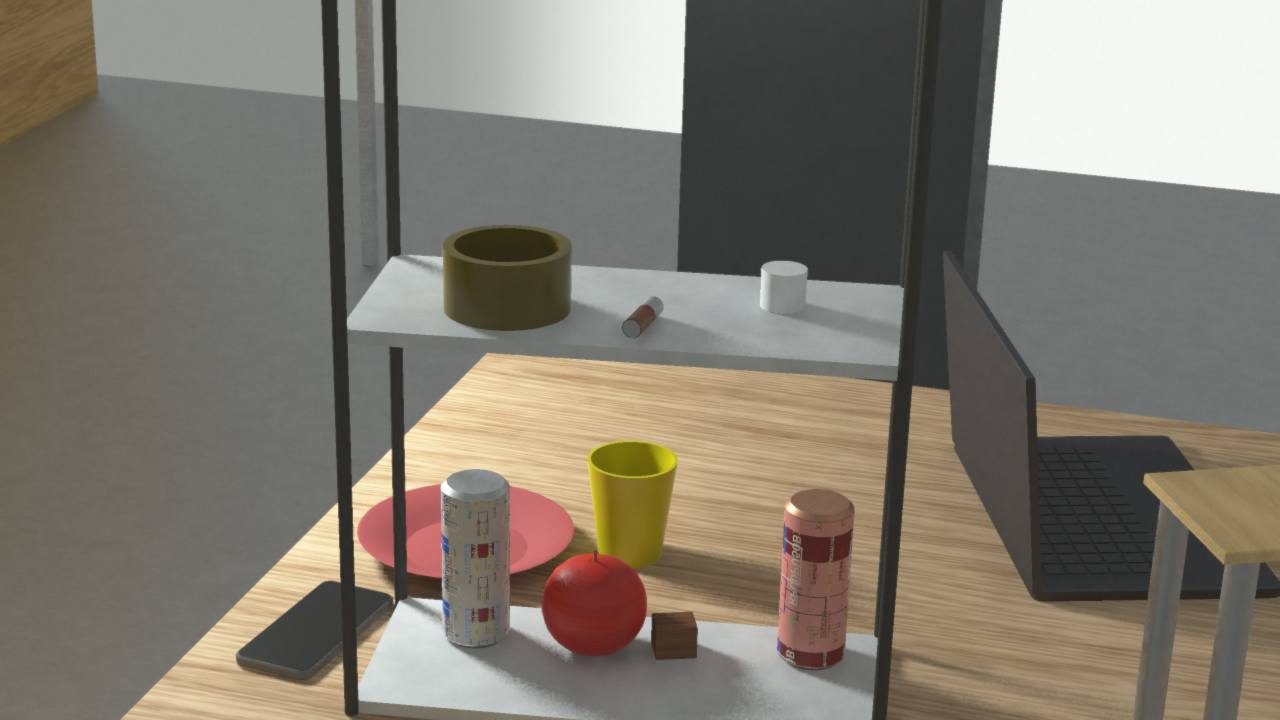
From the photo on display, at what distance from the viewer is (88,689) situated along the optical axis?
3167 millimetres

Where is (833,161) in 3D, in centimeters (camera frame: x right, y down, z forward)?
(30.5, -31.2, 328.6)

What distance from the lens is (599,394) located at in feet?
7.058

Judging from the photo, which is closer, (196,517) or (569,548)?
(569,548)

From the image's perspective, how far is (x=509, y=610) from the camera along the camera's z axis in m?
1.648

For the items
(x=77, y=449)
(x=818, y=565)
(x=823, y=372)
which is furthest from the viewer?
(x=77, y=449)

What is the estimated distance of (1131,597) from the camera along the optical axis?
1.757 m

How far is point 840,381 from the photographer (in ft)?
7.217

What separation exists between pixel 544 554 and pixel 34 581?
195.0 cm

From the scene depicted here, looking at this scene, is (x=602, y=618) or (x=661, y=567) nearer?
(x=602, y=618)

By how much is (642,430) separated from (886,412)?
0.838 ft

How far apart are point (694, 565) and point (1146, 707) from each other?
1.758 ft

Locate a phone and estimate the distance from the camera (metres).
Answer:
(310, 632), 1.660 metres

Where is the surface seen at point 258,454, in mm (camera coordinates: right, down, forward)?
(-727, 180, 3977)

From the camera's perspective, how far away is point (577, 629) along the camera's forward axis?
5.229 feet

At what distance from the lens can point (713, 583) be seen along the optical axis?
1.771 meters

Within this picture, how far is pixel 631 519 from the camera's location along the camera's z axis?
176.8 centimetres

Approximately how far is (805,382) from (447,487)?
681 mm

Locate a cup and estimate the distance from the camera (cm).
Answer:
(631,499), 175.8 cm
